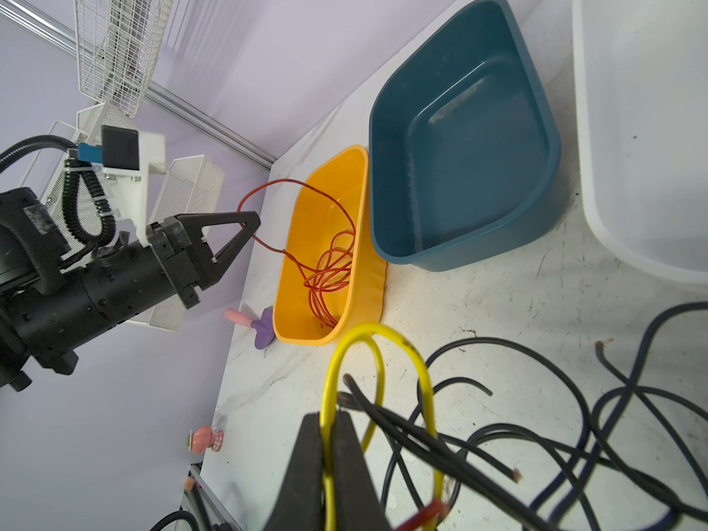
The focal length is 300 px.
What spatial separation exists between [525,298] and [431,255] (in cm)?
7.9

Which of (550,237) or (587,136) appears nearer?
(587,136)

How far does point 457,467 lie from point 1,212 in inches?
11.67

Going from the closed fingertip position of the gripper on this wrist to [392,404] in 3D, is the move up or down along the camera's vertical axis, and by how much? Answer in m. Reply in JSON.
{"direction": "down", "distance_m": 0.084}

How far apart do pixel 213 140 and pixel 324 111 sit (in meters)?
0.311

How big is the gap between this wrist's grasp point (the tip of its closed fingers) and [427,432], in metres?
0.033

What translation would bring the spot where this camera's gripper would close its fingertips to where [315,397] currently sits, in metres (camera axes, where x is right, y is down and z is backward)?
(-0.043, 0.117, -0.304)

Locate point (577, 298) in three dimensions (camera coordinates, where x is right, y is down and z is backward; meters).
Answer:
(0.157, 0.021, -0.230)

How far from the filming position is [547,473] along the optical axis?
0.213m

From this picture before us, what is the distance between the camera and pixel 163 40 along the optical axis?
547 millimetres

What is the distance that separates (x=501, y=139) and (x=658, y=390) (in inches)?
8.66

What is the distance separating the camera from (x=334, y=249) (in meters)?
0.449

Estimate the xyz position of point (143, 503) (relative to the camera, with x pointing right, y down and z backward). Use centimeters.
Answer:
(-41.1, 43.3, -55.2)

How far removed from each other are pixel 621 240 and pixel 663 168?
3.47 inches

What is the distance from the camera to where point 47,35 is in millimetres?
511

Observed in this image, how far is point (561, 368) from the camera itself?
0.737ft

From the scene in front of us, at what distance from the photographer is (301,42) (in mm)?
528

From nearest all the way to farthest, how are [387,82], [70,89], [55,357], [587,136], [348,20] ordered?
[587,136]
[55,357]
[387,82]
[348,20]
[70,89]

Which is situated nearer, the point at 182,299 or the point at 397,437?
the point at 397,437

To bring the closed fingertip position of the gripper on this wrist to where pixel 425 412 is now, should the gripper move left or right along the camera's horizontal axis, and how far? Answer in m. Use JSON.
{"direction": "right", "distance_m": 0.034}

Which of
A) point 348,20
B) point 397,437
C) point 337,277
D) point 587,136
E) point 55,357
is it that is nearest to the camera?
point 397,437

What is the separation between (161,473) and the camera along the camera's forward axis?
57.7 centimetres

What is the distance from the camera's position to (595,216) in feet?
0.581

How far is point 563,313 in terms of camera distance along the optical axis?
233 millimetres

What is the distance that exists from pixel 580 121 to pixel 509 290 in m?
0.124

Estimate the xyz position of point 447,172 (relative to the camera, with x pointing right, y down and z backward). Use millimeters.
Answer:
(103, -98, -344)
